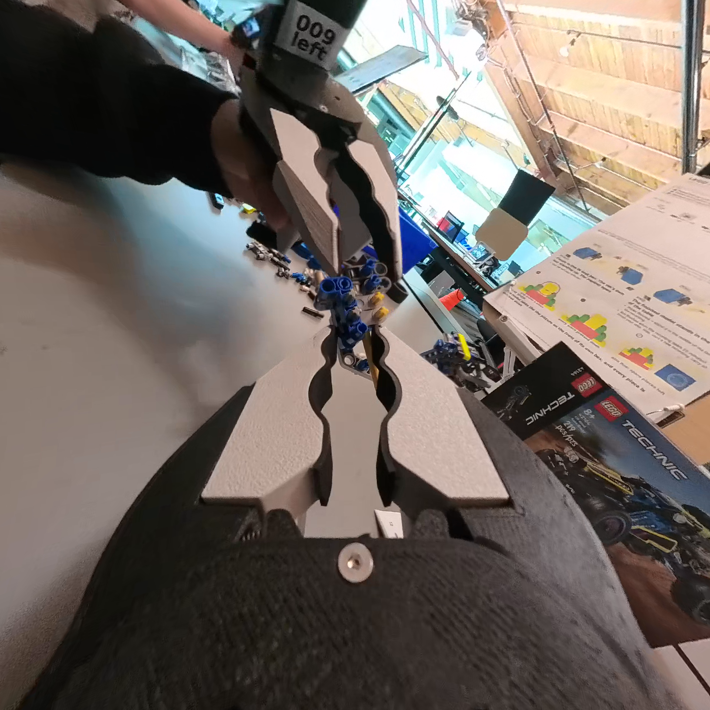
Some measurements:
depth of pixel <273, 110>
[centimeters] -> 16.4 cm
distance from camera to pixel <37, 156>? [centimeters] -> 21.1 cm
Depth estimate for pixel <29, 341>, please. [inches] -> 5.3 in
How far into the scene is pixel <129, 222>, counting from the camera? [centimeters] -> 23.2 cm
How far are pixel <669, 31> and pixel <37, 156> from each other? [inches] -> 209.9 in
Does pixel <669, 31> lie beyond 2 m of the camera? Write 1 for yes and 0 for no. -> 1
